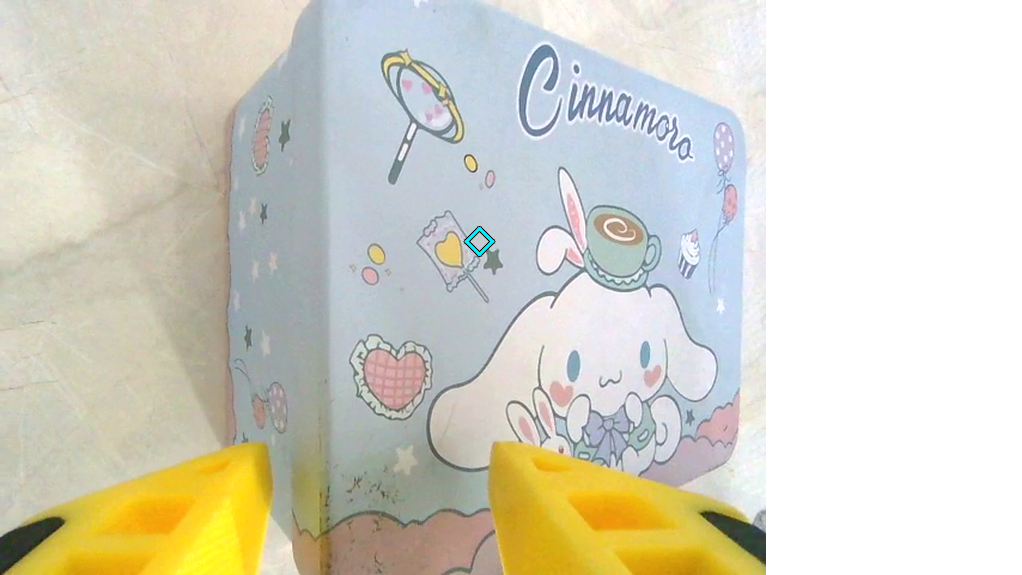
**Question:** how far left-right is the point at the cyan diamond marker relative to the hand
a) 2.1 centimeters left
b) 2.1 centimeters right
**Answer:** b

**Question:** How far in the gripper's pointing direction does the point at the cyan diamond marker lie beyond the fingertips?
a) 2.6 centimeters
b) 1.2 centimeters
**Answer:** a

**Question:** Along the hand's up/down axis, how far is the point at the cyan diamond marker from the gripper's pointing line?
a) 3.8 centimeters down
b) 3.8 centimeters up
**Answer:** b

